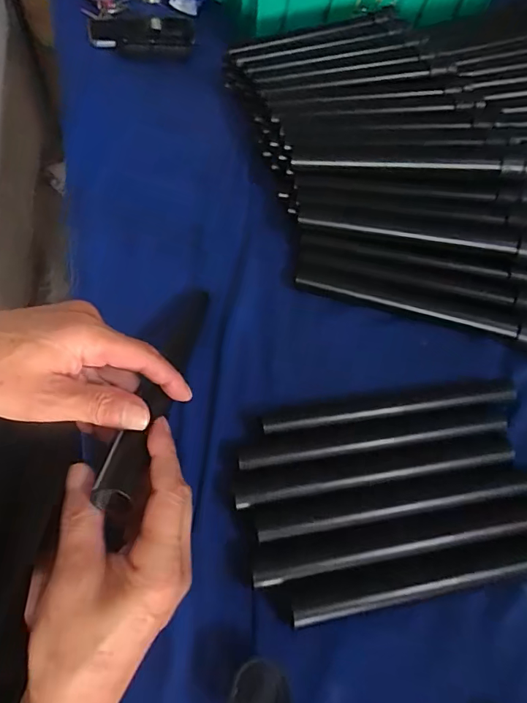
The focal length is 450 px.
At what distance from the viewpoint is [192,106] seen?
2.045 ft

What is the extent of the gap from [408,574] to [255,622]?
0.345 ft

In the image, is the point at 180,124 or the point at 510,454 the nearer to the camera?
the point at 510,454

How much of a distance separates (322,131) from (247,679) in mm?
506

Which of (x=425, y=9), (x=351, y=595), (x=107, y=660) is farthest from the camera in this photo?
(x=425, y=9)

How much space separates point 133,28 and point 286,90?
0.335m

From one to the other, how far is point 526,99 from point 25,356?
60.2cm

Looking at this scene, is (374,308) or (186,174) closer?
(374,308)

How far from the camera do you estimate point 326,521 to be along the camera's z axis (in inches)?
12.46

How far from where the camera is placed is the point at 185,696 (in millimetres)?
270

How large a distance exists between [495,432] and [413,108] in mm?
381

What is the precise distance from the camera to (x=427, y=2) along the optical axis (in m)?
0.694

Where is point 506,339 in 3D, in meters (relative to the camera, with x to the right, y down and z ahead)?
(0.225, -0.011, 0.424)

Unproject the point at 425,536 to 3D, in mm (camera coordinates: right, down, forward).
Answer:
(112, 128, 319)

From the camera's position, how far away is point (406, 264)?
1.515 ft

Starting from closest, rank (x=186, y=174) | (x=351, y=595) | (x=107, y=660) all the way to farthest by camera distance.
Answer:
(x=107, y=660), (x=351, y=595), (x=186, y=174)

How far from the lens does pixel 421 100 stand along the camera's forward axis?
20.95 inches

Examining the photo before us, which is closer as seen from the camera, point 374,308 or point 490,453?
point 490,453

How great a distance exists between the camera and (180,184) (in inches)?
21.29

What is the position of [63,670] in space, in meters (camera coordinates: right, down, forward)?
(-0.097, 0.155, 0.218)

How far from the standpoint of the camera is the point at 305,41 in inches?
22.94

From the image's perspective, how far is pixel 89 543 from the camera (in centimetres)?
24.2

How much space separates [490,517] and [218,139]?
507 mm
